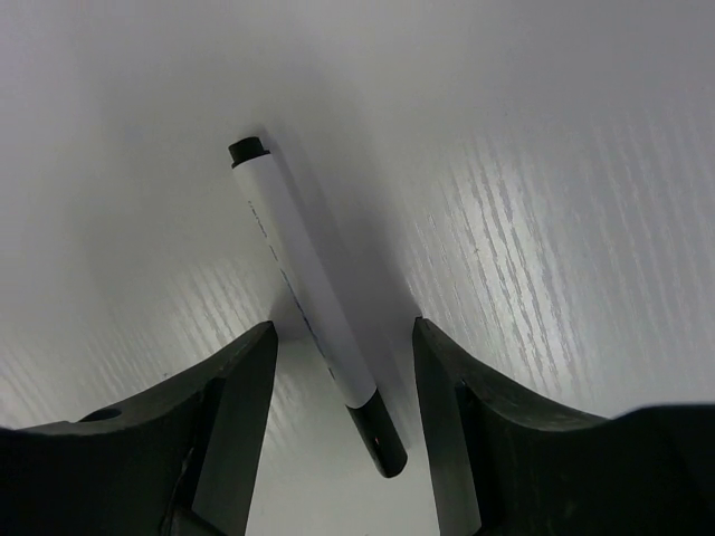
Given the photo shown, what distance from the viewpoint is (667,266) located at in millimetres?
144

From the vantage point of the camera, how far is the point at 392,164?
0.456 ft

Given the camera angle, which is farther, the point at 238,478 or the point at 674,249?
the point at 674,249

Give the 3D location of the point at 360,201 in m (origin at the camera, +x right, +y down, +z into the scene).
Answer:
(0.000, -0.022, 0.142)

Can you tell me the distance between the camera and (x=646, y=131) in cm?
13.5

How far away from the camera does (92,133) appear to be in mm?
139

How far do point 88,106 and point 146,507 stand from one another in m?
0.13

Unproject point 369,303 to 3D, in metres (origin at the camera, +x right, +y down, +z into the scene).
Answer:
(0.003, 0.011, 0.150)

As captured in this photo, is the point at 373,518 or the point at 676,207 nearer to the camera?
the point at 676,207

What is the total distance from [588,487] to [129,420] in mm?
64

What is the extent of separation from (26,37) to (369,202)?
11.6cm

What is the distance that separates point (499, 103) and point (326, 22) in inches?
2.26

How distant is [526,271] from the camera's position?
14.6cm

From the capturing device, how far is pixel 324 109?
0.446ft

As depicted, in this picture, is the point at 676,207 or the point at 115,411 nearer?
the point at 115,411

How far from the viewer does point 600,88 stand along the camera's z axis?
13.2 cm

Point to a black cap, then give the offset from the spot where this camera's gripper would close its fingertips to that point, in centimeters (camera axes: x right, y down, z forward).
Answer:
(380, 437), offset (1.2, 3.8, 0.2)

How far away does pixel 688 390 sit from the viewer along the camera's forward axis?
0.15 meters
